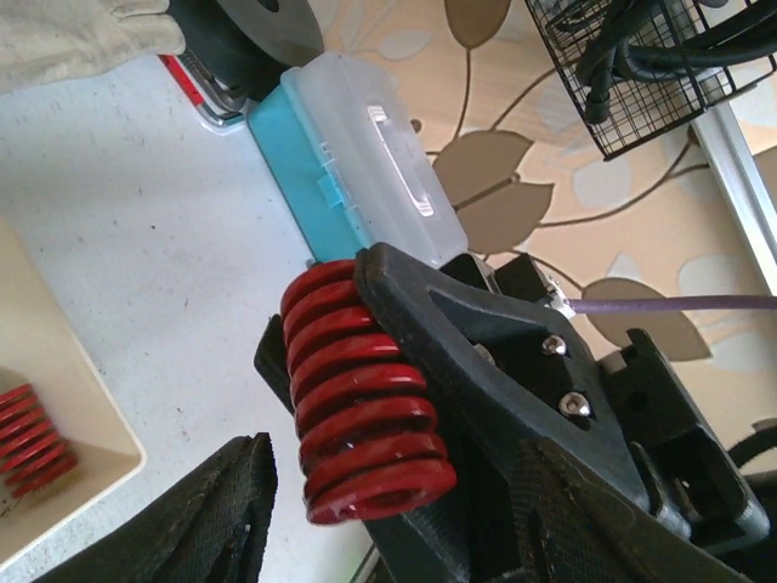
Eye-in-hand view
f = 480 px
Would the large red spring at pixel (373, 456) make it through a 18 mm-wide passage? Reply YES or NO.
NO.
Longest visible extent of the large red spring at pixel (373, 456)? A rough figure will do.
I'd guess 55 mm.
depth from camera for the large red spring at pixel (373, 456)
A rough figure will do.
88 mm, roughly.
